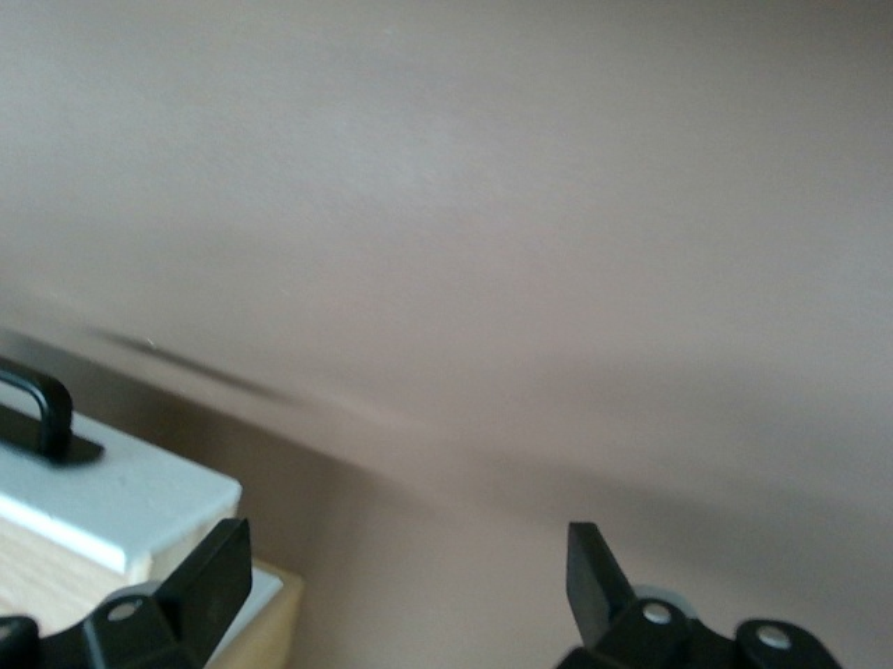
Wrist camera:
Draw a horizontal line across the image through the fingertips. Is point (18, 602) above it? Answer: no
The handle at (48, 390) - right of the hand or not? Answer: no
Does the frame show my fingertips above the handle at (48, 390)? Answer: no
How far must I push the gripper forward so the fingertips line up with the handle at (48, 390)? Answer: ~11.2 centimetres
